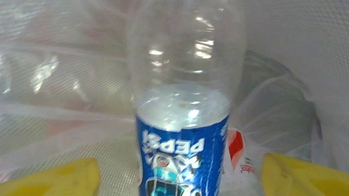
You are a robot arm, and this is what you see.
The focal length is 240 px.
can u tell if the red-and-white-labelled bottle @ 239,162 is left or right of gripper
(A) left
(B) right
B
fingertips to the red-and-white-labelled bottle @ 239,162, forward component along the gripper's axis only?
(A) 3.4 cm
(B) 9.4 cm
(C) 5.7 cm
B
